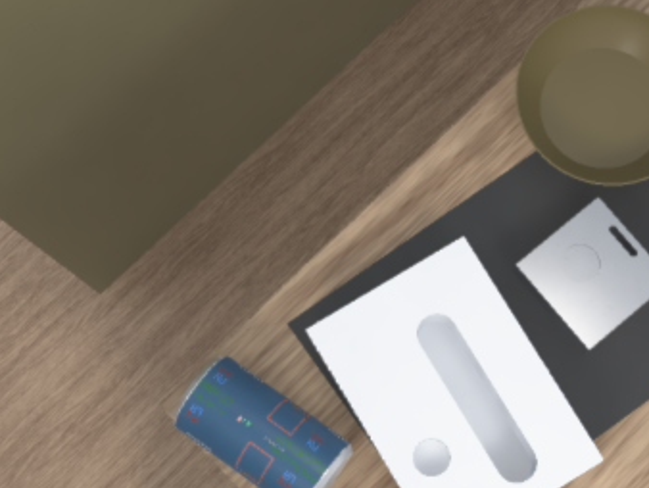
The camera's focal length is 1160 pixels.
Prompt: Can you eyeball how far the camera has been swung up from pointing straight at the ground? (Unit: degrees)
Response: 14

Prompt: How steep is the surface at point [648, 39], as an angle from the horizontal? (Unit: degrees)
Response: 53

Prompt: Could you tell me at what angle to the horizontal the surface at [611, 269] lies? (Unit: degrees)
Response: 0

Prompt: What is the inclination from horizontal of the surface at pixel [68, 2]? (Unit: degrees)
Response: 90

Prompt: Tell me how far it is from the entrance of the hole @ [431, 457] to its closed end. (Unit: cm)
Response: 1.6

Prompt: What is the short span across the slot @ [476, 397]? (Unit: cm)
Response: 3.1

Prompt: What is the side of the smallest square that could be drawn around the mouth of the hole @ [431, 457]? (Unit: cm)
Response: 2.8

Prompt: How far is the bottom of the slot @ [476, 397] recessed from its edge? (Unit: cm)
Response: 4.0

